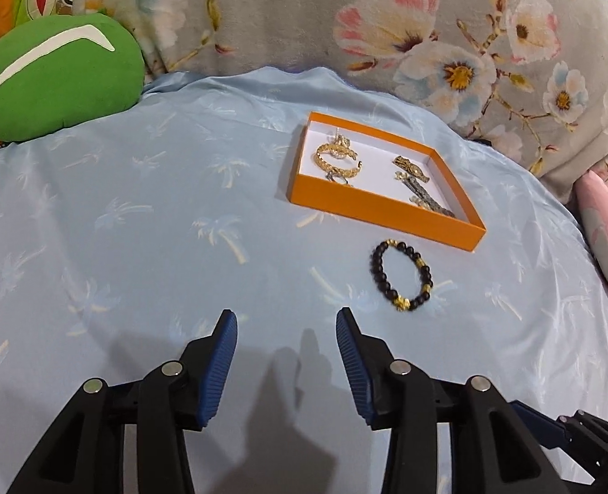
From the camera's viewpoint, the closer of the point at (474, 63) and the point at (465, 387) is the point at (465, 387).
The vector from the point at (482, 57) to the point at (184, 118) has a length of 21.6 inches.
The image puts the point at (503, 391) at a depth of 5.8 inches.
